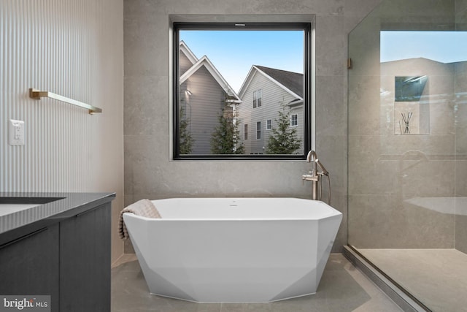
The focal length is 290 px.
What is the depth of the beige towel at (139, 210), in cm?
213.5
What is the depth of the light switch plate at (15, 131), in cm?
143.3
